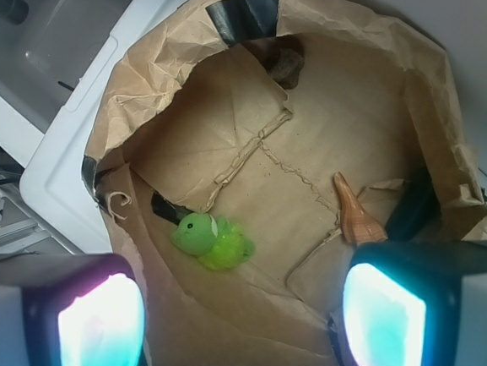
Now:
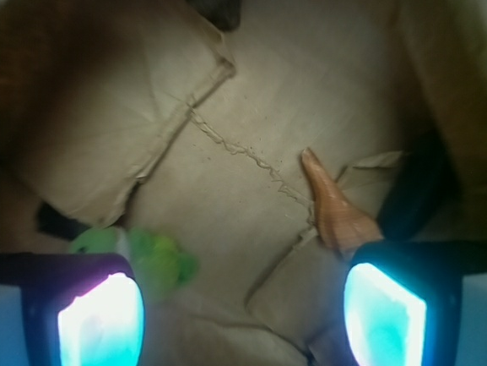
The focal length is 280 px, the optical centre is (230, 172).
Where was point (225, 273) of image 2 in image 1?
[273, 255]
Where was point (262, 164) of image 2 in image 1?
[305, 181]
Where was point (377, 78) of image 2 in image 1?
[391, 127]
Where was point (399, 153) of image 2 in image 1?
[402, 180]
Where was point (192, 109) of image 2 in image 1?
[261, 140]
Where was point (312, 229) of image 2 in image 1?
[338, 229]
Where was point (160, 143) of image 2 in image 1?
[239, 161]
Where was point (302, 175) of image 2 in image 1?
[333, 190]
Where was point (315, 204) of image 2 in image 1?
[341, 212]
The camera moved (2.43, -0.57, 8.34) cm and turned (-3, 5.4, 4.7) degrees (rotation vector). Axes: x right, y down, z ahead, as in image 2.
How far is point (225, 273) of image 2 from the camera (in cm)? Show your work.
Same point in image 1: (273, 255)
Lens distortion: small
Without the rotation = (273, 255) rotated by (3, -5.4, -4.7) degrees = (252, 236)
Shift in y = 236 - 273 = -37 px
Pixels from centre = 236 - 172 = 64 px
Depth = (focal length * move down - pixels from centre * move ahead) / shift = (280 * (-0.57) - 64 * 8.34) / (-37) = (-159.6 - 533.76) / (-37) = -693.36 / (-37) = 18.7 cm
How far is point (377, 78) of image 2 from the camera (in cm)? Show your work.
Same point in image 1: (391, 127)
Lens distortion: too large to triangulate
Depth by eye ≈ 16.6 cm
